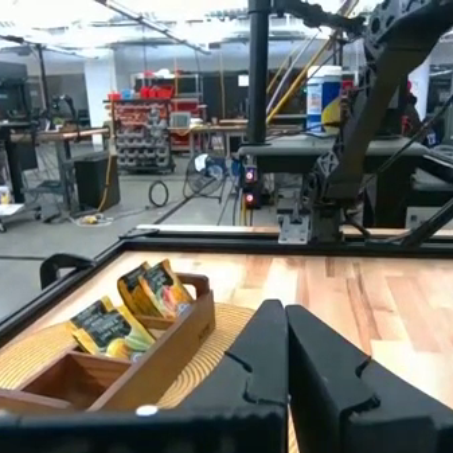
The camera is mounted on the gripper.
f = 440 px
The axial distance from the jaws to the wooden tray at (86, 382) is 22.4 centimetres.
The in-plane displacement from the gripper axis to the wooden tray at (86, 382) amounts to 15.6 centimetres to the left and 19.0 centimetres down.
